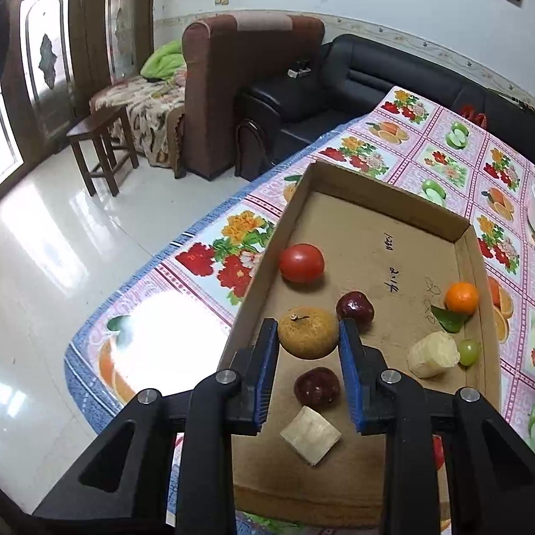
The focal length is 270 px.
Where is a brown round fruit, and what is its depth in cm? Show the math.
Location: (307, 332)
Opposite edges: (278, 333), (338, 333)
Size in the image = 338 - 278 = 60 px
Actual size ~ 2.6 cm
Depth = focal length * actual size / size in the image = 270 * 2.6 / 60 = 11.7 cm
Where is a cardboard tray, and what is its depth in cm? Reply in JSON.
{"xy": [379, 236], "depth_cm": 27.4}
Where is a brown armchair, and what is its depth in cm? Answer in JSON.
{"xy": [228, 52], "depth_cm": 90.4}
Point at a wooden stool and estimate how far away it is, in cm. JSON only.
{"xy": [99, 118], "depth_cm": 104.0}
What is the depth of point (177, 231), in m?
1.22
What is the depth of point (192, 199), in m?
1.36
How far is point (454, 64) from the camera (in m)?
1.12
